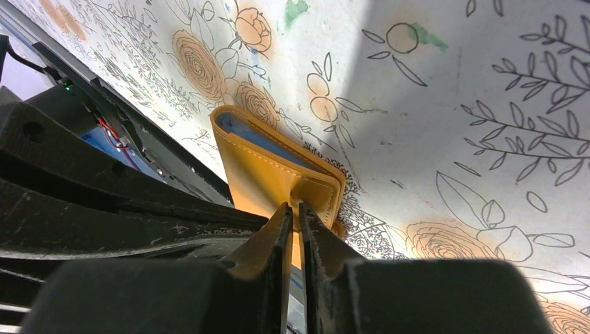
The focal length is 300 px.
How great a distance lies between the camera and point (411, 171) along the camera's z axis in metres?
0.104

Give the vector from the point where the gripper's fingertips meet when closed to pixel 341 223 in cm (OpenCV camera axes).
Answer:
(2.5, 1.0, 1.3)

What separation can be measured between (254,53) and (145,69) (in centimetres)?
12.5

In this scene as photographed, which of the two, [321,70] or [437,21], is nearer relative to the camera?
[437,21]

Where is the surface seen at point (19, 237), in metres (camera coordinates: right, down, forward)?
(-0.084, 0.020, 0.090)

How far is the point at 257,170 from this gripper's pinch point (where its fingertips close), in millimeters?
27

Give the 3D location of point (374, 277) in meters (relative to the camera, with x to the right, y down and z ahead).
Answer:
(0.009, 0.012, 0.034)

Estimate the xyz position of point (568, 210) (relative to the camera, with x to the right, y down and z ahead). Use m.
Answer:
(0.070, 0.010, 0.076)

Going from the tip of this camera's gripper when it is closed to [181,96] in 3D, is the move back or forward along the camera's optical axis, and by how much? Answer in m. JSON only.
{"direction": "forward", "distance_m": 0.044}

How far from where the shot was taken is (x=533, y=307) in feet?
0.101

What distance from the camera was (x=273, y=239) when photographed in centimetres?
9.7

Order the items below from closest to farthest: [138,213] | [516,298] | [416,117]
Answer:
1. [516,298]
2. [416,117]
3. [138,213]

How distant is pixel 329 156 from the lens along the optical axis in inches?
5.14

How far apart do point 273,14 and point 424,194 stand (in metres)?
0.081

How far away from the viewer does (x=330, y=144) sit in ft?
0.407

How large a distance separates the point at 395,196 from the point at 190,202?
3.62 inches

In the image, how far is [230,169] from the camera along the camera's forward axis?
0.169 metres

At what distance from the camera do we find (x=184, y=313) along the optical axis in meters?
0.031

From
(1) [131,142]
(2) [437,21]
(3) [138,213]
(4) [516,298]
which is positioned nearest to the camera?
(4) [516,298]

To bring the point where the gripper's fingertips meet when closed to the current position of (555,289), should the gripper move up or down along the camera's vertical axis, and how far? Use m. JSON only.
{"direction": "down", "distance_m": 0.020}

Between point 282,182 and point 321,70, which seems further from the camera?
point 282,182

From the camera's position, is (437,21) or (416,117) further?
(416,117)

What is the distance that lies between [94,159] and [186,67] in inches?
2.77

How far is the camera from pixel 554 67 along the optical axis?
6.0 cm

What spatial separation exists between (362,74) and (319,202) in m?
0.066

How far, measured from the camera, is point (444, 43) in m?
0.070

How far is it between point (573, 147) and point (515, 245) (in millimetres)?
42
